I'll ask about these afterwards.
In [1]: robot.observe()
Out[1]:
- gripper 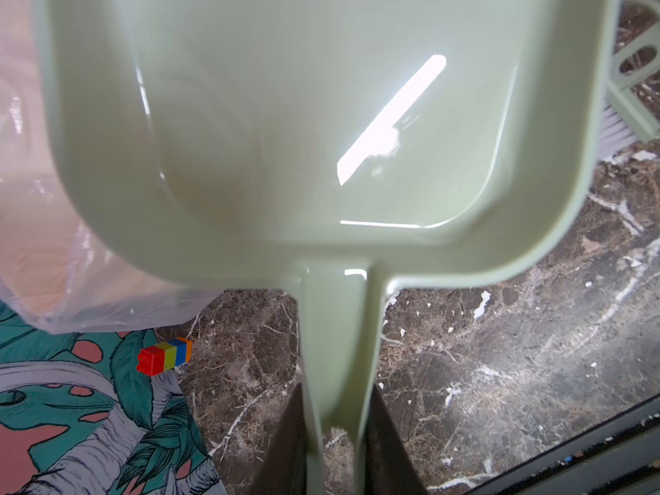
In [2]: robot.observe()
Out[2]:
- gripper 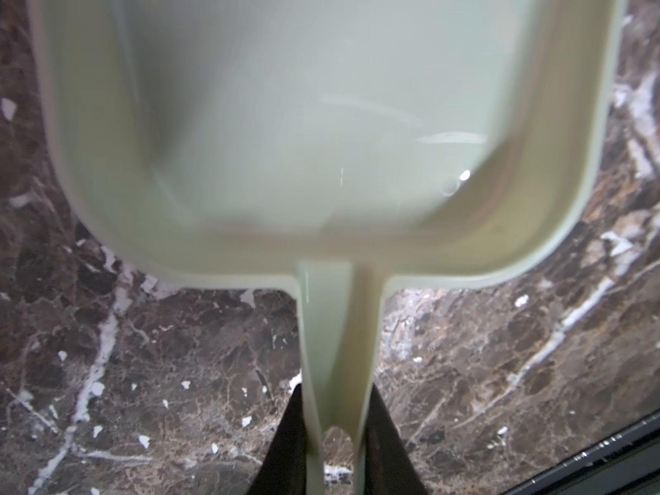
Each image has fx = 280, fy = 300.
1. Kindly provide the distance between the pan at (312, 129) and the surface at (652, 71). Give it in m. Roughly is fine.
0.11
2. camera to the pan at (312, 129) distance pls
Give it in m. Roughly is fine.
0.08
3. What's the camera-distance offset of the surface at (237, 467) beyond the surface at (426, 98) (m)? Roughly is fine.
0.07
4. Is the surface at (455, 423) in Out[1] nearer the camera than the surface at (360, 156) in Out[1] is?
Nope.
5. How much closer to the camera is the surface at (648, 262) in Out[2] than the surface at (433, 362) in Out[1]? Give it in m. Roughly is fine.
0.22
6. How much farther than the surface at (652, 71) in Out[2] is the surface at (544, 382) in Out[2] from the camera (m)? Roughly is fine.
0.05
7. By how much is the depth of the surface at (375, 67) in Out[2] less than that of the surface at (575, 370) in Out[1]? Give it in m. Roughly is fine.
0.19
